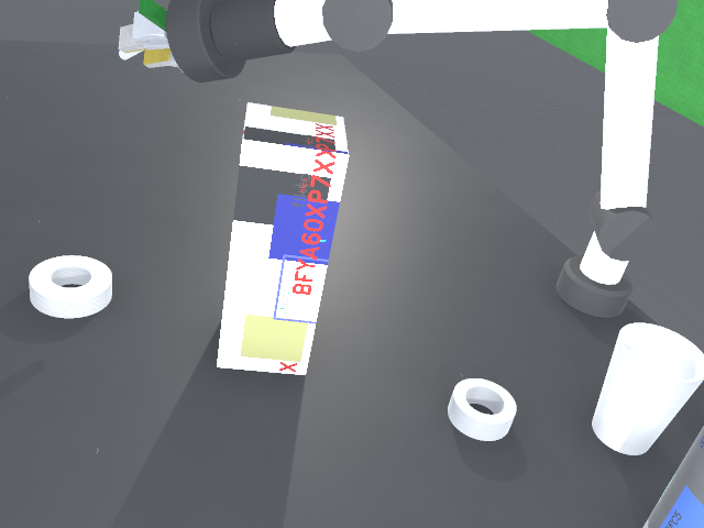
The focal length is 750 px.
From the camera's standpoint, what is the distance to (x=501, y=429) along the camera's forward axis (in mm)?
587

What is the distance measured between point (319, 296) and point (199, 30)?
256mm

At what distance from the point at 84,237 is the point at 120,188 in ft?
0.346

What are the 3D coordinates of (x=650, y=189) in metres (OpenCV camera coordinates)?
(1.089, -0.271, 2.697)

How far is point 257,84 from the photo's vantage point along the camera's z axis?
1.157m

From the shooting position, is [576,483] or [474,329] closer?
[576,483]

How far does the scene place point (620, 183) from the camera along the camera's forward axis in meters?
0.706

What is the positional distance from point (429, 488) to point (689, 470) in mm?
176

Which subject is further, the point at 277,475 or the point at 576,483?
the point at 576,483

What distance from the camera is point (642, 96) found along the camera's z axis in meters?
0.661

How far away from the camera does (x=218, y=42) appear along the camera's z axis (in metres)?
0.651

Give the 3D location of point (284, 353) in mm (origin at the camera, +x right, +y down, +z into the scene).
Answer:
(-54, 72, 601)

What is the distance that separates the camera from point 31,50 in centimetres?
110.0

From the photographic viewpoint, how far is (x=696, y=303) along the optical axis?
206.2cm

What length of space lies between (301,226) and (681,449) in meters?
0.374

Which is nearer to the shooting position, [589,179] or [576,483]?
[576,483]

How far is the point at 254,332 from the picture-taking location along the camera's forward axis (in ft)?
1.928
